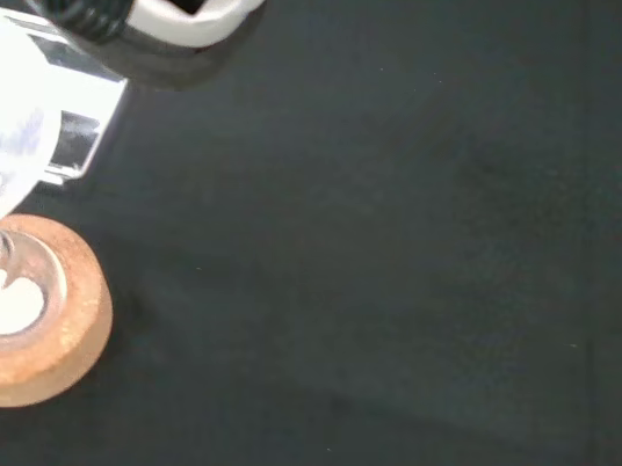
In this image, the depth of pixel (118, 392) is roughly 32.0 cm.
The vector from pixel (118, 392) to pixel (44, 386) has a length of 3.2 cm.
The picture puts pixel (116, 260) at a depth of 35.2 cm.
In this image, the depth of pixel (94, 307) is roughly 31.0 cm.
